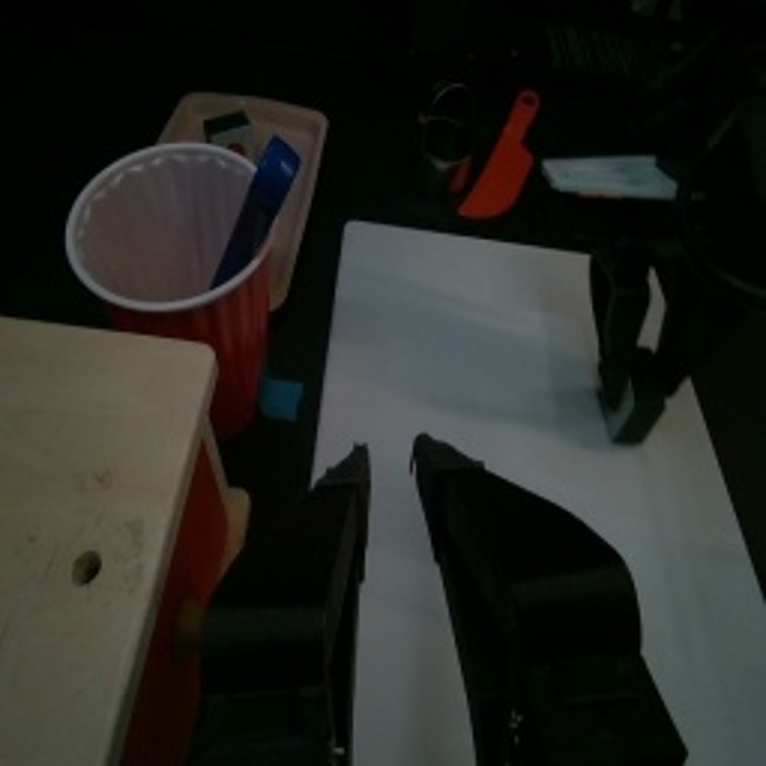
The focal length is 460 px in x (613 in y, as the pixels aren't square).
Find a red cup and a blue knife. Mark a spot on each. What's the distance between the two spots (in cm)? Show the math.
Red cup: at (169, 237), depth ≈ 28.2 cm
Blue knife: at (276, 190), depth ≈ 18.2 cm
Difference across the image ≈ 9.1 cm
Depth difference = 28.2 - 18.2 = 10.0 cm
Total distance = sqrt(difference across the image^2 + depth difference^2) = sqrt(9.1^2 + 10.0^2) = 13.5 cm
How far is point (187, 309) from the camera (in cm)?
20.8
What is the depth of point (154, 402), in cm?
18.4
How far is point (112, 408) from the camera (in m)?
0.18
